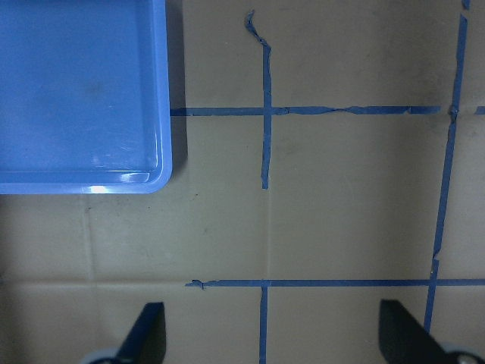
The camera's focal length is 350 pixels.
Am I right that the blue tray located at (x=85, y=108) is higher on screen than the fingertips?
Yes.
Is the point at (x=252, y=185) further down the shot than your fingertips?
No.
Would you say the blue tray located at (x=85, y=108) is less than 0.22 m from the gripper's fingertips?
No.
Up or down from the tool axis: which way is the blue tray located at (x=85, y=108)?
Up.
